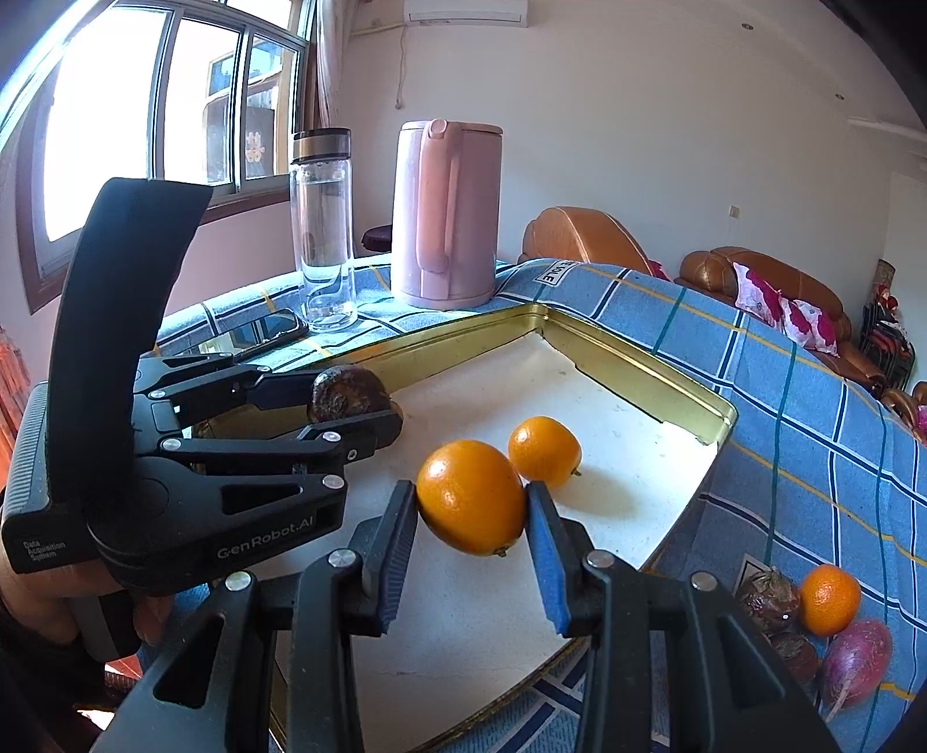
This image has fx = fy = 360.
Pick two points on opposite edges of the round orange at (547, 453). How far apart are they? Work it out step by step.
Real size ~ 3.9 cm
Edges: (515, 429), (572, 473)
Apparent size = sqrt((572 - 515)**2 + (473 - 429)**2) = 72 px
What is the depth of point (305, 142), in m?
0.246
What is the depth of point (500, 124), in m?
1.812
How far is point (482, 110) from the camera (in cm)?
175.8
